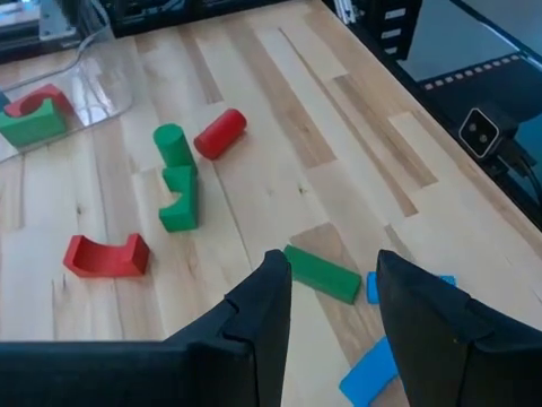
depth of the point at (451, 364) (centimeters)	6
depth to the point at (70, 124) (centimeters)	47
the point at (437, 54) depth (centimeters)	182
